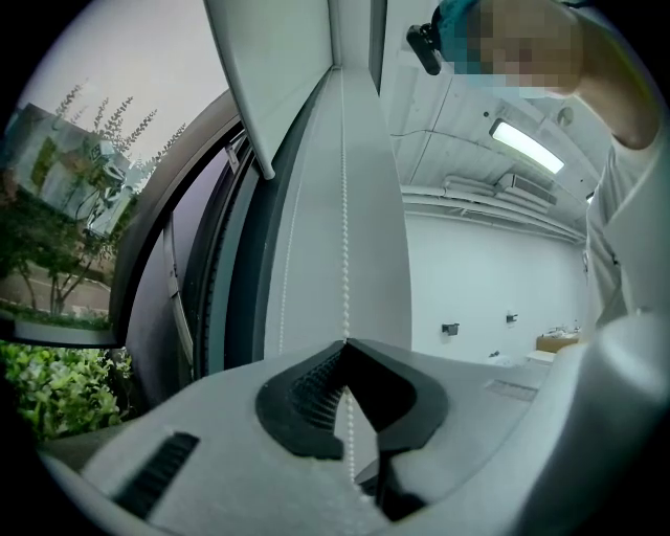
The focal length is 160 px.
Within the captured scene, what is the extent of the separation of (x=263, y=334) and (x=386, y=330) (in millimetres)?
183

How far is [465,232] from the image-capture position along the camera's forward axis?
68.80 inches

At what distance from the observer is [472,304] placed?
60.55 inches

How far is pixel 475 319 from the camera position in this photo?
1486mm

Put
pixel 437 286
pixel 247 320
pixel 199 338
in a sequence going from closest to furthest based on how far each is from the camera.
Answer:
pixel 199 338
pixel 247 320
pixel 437 286

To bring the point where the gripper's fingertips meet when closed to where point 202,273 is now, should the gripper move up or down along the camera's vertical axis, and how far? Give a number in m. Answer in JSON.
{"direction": "up", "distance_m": 0.044}

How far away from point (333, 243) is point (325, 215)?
0.058 meters

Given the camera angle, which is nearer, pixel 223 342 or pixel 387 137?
pixel 223 342

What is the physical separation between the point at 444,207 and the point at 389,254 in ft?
6.870

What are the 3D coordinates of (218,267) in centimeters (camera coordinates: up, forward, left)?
(-0.1, 17.5, 15.4)

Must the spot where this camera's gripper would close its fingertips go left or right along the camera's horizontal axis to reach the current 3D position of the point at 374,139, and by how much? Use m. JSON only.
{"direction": "right", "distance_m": 0.080}

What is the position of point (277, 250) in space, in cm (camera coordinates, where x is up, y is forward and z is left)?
(2.8, 26.3, 10.3)

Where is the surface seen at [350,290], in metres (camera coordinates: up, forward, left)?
(-0.036, 0.235, -0.019)

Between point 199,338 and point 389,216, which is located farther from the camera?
point 389,216

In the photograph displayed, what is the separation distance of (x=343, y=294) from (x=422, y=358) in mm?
166

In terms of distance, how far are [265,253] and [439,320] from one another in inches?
75.31

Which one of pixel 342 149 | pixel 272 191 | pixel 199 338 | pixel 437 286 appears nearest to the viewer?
pixel 199 338

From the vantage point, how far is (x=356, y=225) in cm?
26.1

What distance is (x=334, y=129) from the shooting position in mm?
340

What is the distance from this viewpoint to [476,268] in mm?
1632

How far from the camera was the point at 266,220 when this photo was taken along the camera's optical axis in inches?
9.38

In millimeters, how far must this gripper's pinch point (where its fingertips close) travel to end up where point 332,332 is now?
122

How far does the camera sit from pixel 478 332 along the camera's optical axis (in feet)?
4.739

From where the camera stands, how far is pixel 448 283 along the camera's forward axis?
5.344ft

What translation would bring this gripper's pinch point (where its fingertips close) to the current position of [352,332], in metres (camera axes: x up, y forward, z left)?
(-0.042, 0.110, -0.013)

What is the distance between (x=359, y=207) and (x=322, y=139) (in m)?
0.233
